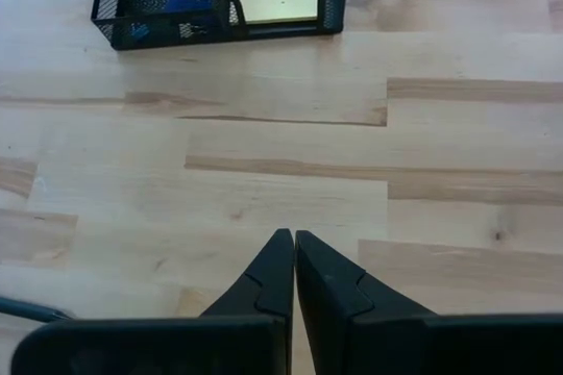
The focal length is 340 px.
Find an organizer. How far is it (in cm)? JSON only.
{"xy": [141, 24], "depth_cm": 29.3}
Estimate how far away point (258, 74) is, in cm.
28.9
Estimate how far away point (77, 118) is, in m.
0.296
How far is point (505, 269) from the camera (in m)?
0.227
